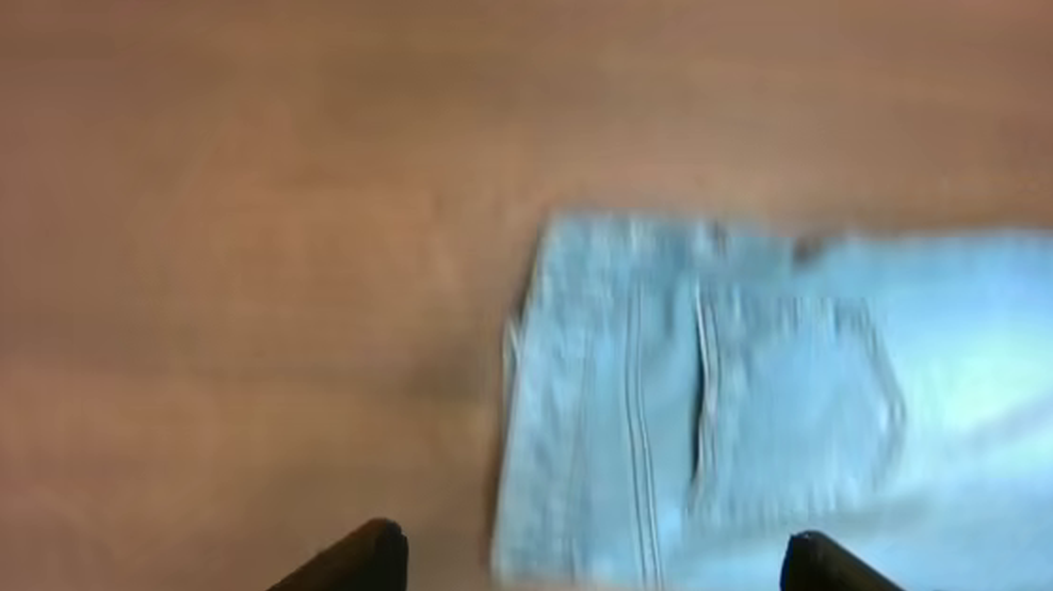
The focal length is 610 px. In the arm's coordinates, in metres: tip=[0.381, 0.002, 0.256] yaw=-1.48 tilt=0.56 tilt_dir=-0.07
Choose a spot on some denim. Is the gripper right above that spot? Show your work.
Denim: at (918, 394)
Going straight down, the gripper lands at: (554, 440)
Error right in the picture ≈ 0.210 m
Error up in the picture ≈ 0.026 m
Picture right, in the arm's axes = (cos(yaw), sin(yaw)) = (cos(-1.48), sin(-1.48)) = (0.091, -0.996)
Picture up, in the arm's axes = (-sin(yaw), cos(yaw)) = (0.996, 0.091)
Move = error right · picture right + error up · picture up = 0.210 · (0.091, -0.996) + 0.026 · (0.996, 0.091) = (0.045, -0.207) m
Target = tip + move = (0.381, 0.002) + (0.045, -0.207) = (0.426, -0.205) m
Distance to move = √(0.045² + (-0.207)²) = 0.212 m
Lined up (within 0.02 m)? 0.212 ≥ 0.02, so no
